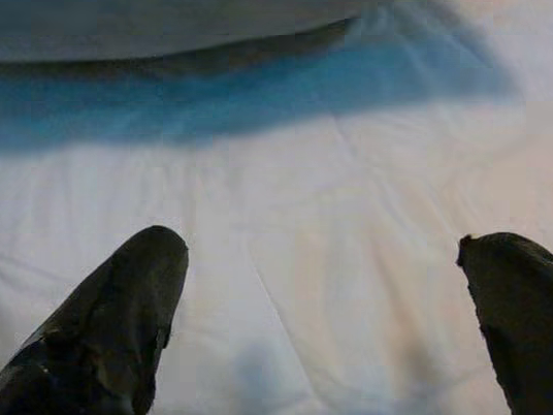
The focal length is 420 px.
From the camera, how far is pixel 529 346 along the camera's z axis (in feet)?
0.25

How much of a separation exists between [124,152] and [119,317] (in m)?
0.20

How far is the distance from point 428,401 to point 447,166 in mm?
124

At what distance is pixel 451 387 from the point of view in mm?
196

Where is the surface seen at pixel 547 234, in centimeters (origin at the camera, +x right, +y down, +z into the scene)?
(14.1, 1.4, 21.0)

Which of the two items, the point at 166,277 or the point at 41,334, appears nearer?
the point at 41,334

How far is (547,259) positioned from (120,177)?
0.711ft

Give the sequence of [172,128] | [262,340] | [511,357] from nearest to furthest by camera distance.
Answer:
[511,357], [262,340], [172,128]

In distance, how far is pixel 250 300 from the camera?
0.706ft

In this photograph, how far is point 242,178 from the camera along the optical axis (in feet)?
0.78

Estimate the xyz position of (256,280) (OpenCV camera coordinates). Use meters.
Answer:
(-0.010, 0.038, 0.217)

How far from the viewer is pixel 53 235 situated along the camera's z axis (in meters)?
0.23

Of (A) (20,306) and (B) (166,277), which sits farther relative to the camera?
(A) (20,306)

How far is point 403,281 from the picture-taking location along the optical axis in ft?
0.69

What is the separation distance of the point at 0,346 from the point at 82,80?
163mm

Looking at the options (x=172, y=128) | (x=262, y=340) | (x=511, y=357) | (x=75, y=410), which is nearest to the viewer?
(x=75, y=410)

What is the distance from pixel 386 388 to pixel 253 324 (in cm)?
7.3

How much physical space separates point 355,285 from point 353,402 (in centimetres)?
5.8

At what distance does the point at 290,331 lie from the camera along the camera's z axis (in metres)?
0.21

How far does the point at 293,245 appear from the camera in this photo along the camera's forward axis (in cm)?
22.0

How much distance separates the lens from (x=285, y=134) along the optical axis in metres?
0.25

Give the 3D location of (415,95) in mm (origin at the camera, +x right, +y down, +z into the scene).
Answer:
(86, -69, 256)

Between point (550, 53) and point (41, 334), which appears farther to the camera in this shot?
point (550, 53)
